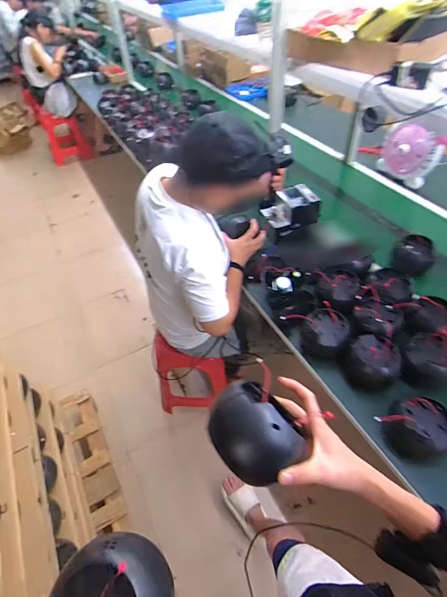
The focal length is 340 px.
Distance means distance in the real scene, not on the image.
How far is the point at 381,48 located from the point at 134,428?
1627 millimetres

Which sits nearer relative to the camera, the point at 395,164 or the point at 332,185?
the point at 395,164

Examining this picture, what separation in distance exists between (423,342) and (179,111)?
173.3 centimetres

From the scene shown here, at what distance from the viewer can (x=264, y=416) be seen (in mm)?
408

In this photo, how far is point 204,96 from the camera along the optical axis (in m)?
2.420

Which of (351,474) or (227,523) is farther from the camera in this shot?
(227,523)

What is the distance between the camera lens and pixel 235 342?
3.958 feet

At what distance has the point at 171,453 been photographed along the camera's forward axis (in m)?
1.426

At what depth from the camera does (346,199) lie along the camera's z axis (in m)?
1.630

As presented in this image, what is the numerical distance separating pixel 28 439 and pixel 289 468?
0.941 metres

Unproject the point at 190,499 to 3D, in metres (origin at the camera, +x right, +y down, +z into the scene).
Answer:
(-0.126, 0.778, 1.313)

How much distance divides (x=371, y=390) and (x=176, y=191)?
71.1 centimetres

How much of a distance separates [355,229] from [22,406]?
153.4 centimetres

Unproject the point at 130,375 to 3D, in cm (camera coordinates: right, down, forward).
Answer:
(-46.4, 38.8, 170.1)

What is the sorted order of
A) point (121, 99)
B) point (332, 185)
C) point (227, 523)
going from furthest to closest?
1. point (121, 99)
2. point (332, 185)
3. point (227, 523)

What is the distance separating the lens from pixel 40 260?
2.464 meters

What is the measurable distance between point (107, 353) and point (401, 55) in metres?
1.700

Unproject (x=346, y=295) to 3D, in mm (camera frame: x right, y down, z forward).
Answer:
(354, -8, 979)

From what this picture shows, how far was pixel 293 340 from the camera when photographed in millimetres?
955

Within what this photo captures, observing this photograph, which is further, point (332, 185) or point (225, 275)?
point (332, 185)

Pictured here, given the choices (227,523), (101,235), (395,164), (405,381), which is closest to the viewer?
(405,381)

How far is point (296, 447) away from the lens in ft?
1.340

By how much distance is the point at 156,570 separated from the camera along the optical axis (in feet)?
1.213
